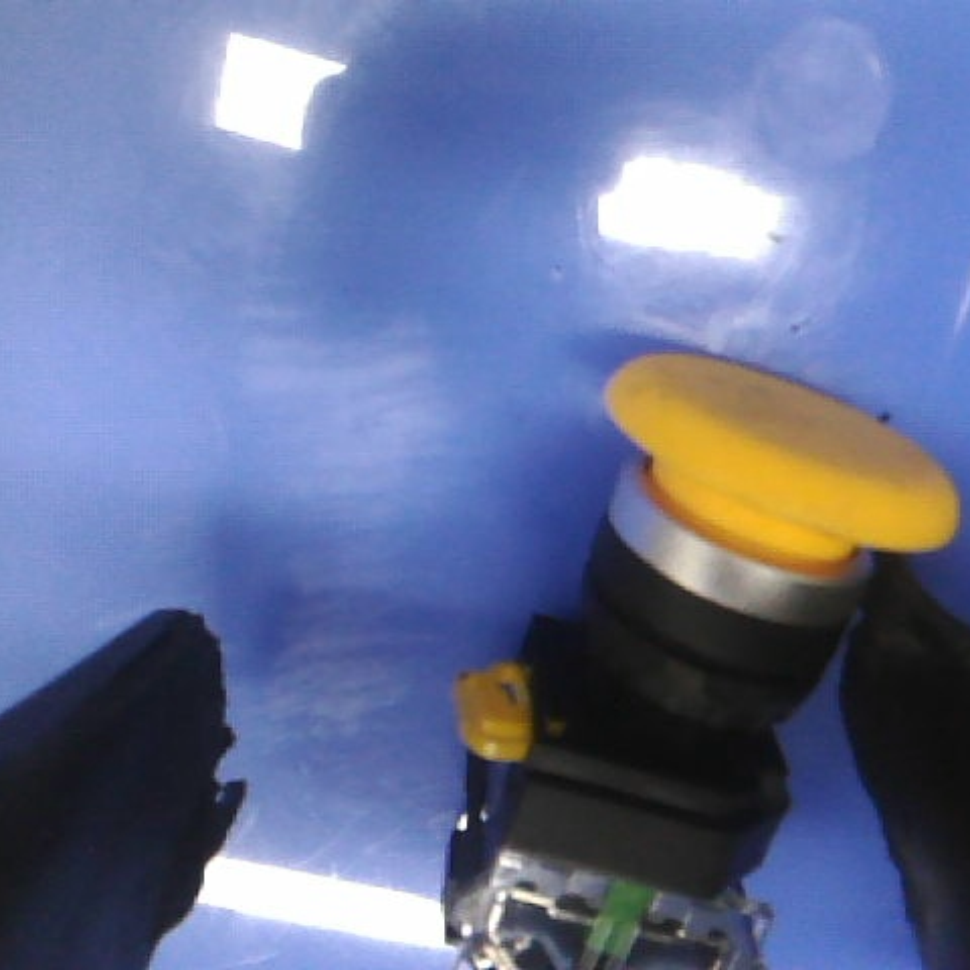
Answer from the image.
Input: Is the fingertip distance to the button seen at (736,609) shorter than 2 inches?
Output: yes
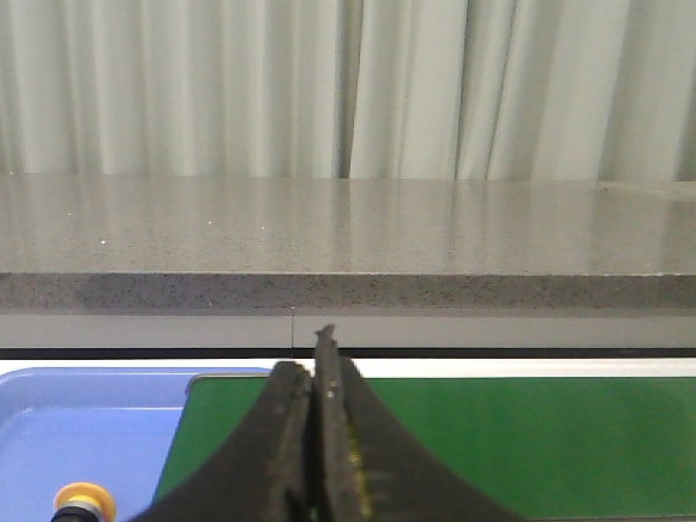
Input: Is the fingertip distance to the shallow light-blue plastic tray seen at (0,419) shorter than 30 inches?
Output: yes
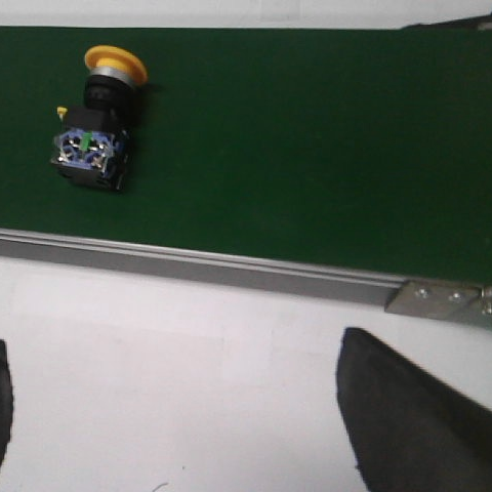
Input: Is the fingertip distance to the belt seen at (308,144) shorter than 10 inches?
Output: yes
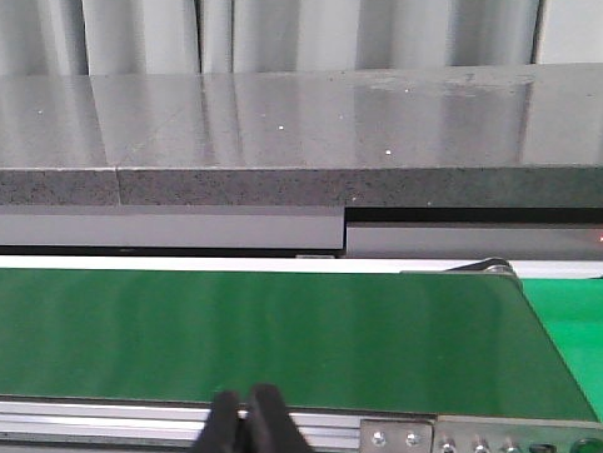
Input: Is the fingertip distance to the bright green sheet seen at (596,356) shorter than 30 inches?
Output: yes
